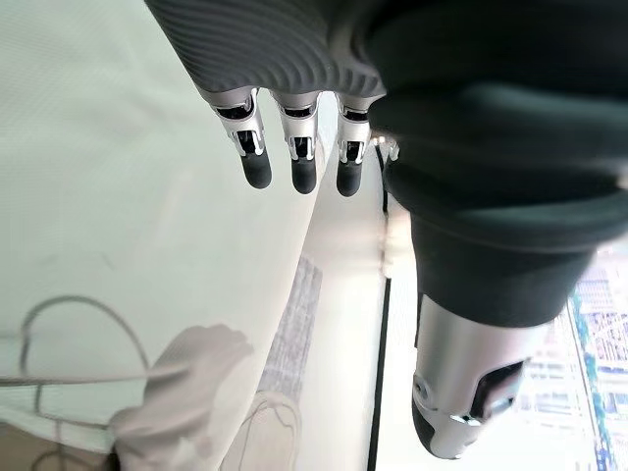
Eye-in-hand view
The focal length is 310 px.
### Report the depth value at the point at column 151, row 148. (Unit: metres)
0.228 metres.

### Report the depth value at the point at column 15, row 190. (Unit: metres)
0.168 metres.

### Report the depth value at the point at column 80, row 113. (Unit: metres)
0.190 metres.

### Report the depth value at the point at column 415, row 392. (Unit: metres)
0.081 metres.

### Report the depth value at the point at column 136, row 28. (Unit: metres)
0.220 metres.

